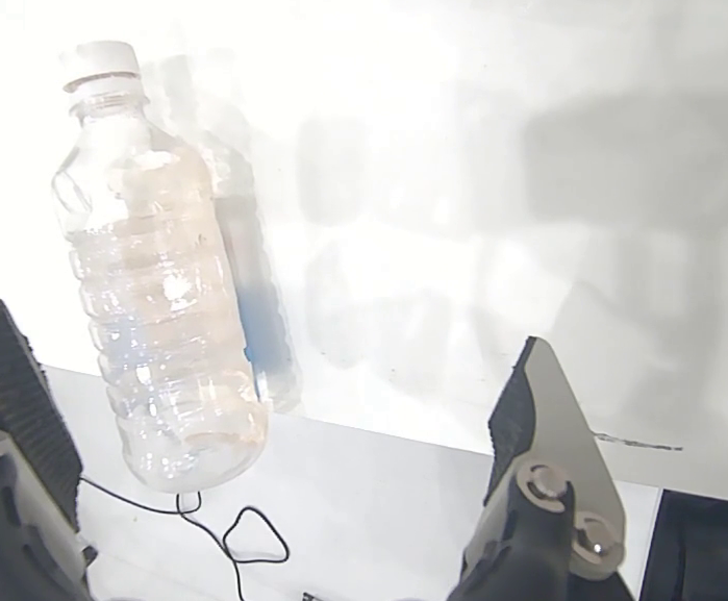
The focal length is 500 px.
How far does pixel (446, 43) lie from the point of view of this shot? Measure in cm. Digits only.
17.8
Determine the distance from pixel (141, 528) to pixel (438, 234). Measure in cm. Digits only.
143.5
How far is it from pixel (531, 39) over to pixel (446, 43)? Measure in cm. Digits only.
2.7
Looking from the camera, how much further away is pixel (327, 591) than pixel (438, 234)? Measure in cm. Digits only.
95.0
Let me know the depth of pixel (629, 362). Measure in cm. Digits only.
19.2
Need depth of pixel (141, 528) from the camera. Measure in cm. Digits only.
128.9
What's the range from the camera to pixel (622, 307)? Measure in cm. Digits only.
18.8
